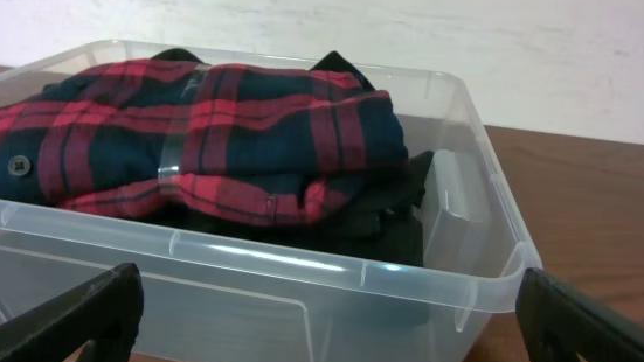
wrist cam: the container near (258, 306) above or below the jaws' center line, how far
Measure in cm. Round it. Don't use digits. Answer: down seven centimetres
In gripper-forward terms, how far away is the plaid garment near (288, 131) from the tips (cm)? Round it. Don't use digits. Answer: fourteen centimetres
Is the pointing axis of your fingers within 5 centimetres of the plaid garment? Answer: yes
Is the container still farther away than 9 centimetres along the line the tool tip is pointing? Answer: no
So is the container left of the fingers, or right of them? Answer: left
